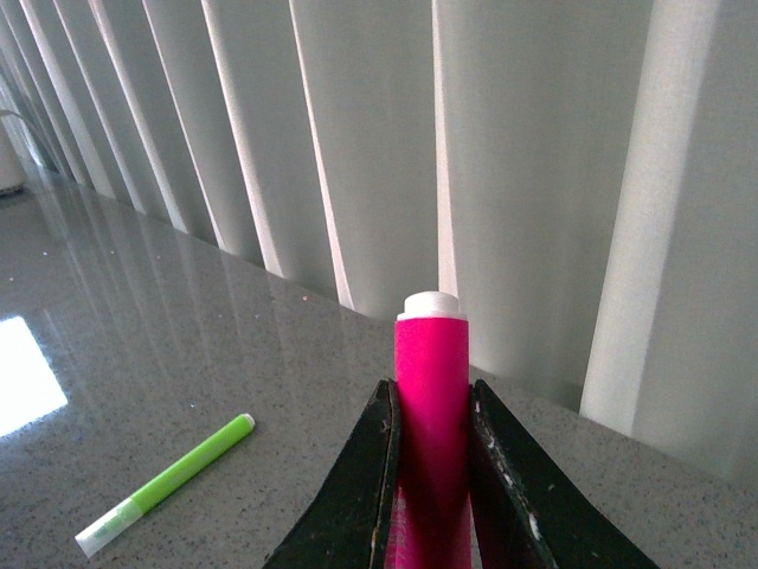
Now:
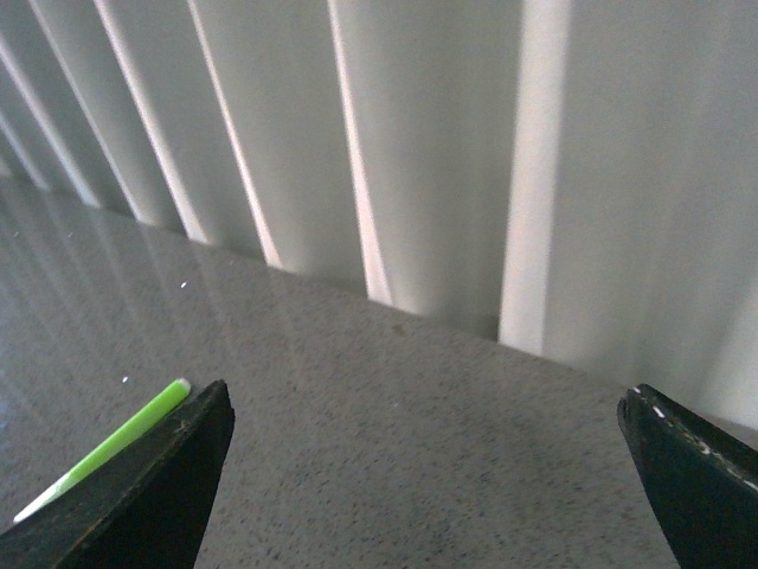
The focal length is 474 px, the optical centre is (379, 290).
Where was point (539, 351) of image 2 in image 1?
[628, 430]
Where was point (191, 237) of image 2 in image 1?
[268, 270]
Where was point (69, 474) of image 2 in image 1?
[131, 498]
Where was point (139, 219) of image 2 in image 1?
[221, 248]
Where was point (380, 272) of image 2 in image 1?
hidden
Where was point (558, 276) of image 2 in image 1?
[659, 352]
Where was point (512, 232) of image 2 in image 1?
[608, 299]
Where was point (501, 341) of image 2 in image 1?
[583, 413]
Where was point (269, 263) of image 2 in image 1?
[341, 303]
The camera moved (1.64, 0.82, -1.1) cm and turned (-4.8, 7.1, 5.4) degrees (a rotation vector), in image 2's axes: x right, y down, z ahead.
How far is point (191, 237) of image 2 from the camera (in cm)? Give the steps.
Match in image 1: (268, 270)
Lens distortion: small
With the camera's turn undone = (268, 270) rotated by (4.8, -7.1, -5.4) degrees = (200, 242)
Parallax in x = 200 - 191 = 9 px, too small to triangulate
Estimated depth ~ 63.9 cm
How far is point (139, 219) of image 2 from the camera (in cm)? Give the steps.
Match in image 1: (221, 248)
Lens distortion: small
With the camera's turn undone = (221, 248) rotated by (4.8, -7.1, -5.4) degrees = (145, 223)
Parallax in x = 145 - 139 = 6 px, too small to triangulate
Estimated depth ~ 72.2 cm
